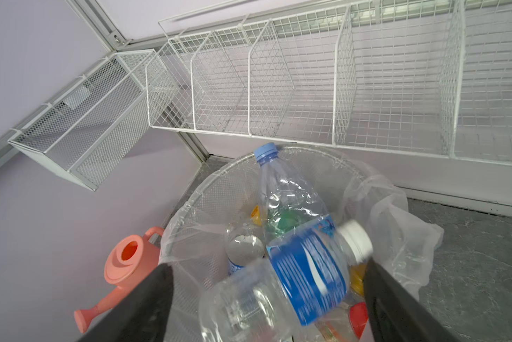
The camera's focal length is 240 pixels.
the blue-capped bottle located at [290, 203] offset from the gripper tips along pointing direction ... 0.17 metres
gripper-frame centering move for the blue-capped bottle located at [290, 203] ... 0.03 metres right / 0.11 metres down
